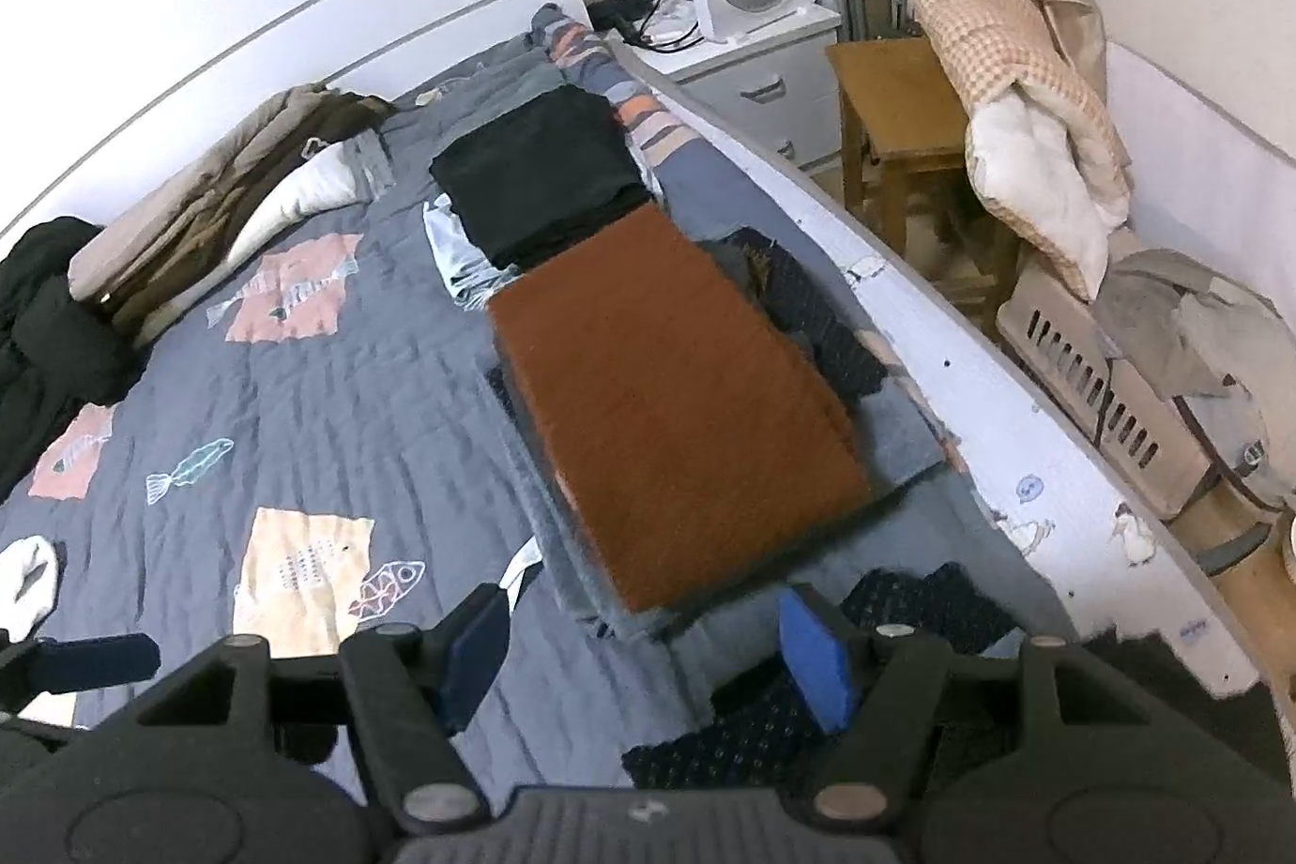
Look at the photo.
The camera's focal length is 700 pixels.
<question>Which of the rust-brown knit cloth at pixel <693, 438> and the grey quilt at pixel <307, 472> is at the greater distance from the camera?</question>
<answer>grey quilt</answer>
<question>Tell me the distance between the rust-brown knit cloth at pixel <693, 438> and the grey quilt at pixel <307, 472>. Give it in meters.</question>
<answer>0.490</answer>
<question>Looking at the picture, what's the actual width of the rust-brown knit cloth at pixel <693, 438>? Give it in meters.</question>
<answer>0.183</answer>
